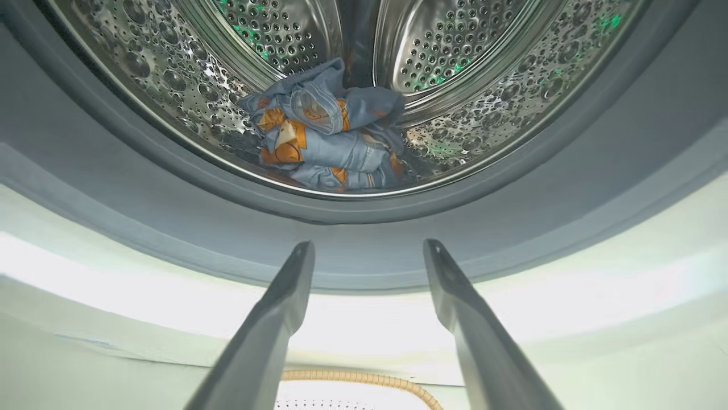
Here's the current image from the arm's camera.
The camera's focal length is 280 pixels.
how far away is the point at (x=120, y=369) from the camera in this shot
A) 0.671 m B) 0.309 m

B) 0.309 m

